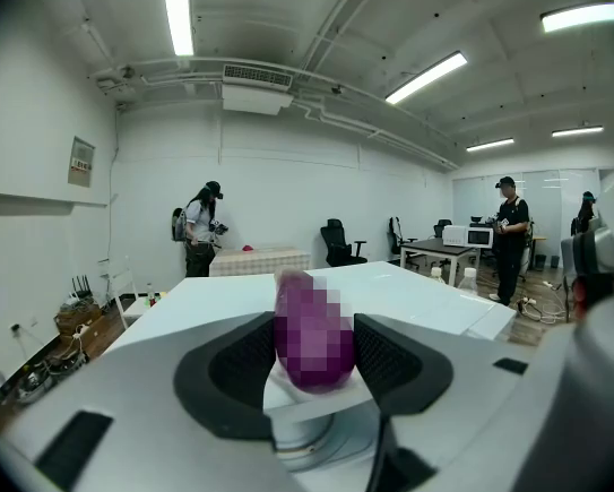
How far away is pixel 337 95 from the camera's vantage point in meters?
2.249

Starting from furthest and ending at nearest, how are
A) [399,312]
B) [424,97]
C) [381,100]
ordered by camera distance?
[424,97], [381,100], [399,312]

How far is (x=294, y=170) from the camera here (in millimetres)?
2800

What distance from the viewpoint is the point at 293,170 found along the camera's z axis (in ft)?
9.156

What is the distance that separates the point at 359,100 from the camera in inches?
96.86

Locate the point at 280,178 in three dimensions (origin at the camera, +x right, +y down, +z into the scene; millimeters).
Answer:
(-446, -1142, 2738)

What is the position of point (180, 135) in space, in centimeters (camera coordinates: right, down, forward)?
(-195.9, -164.9, 197.5)

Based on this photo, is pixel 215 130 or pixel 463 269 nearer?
pixel 215 130

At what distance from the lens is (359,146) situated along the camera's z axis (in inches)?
126.08

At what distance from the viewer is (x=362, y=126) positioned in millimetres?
2526

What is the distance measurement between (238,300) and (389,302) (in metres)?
0.198

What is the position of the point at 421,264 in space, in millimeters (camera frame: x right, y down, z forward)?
(2598, 447, 3452)

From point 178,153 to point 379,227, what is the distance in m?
4.013

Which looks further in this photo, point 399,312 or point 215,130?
point 215,130

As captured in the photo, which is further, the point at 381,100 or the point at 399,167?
the point at 399,167

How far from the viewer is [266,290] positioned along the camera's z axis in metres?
0.255

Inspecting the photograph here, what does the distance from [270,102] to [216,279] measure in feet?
9.037

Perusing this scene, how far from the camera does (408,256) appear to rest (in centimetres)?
362.8

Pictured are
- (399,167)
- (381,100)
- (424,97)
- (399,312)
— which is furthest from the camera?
(399,167)

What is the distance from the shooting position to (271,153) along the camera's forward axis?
261.1 centimetres

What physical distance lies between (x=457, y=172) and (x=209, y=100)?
691.1cm

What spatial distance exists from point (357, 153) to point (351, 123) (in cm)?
73.3

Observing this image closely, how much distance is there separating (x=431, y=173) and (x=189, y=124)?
6071 millimetres
